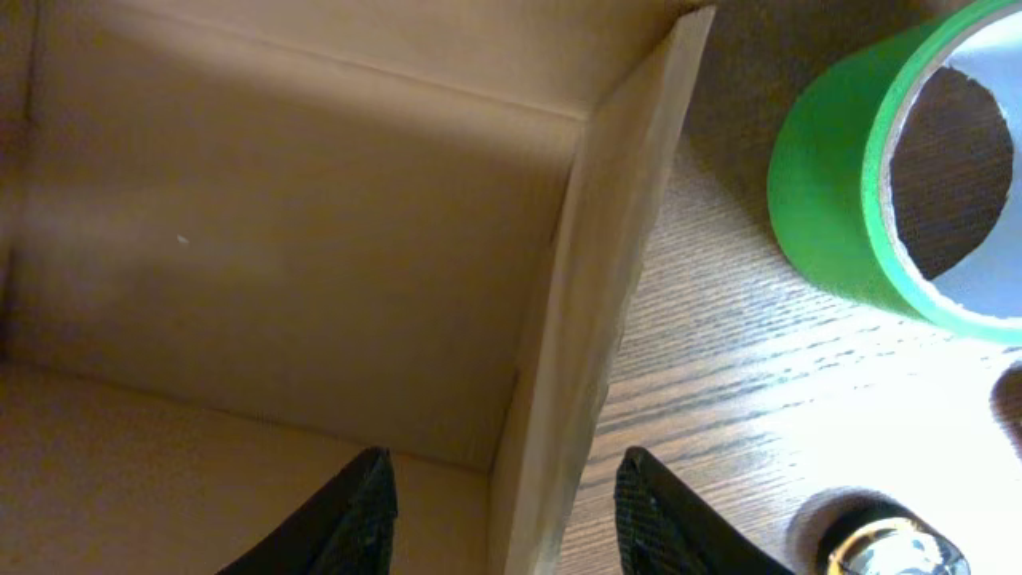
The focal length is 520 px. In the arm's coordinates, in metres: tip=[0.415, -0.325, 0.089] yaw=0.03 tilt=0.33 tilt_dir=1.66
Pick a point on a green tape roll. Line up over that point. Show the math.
Green tape roll: at (832, 206)
Where the gripper would land: (516, 350)
Gap right in the image ~ 0.087 m
Gap up in the image ~ 0.050 m
Image right, in the arm's axes = (cos(yaw), sin(yaw)) = (cos(0.03), sin(0.03)) = (1.000, 0.030)
Image up, in the arm's axes = (-sin(yaw), cos(yaw)) = (-0.030, 1.000)
Move = gap right * image right + gap up * image up = 0.087 * (1.000, 0.030) + 0.050 * (-0.030, 1.000) = (0.085, 0.053) m
Target = tip + move = (0.415, -0.325) + (0.085, 0.053) = (0.500, -0.272) m
Distance to move = sqrt(0.085**2 + 0.053**2) = 0.100 m
Lined up before the move (within 0.02 m)? 0.100 >= 0.02, so no
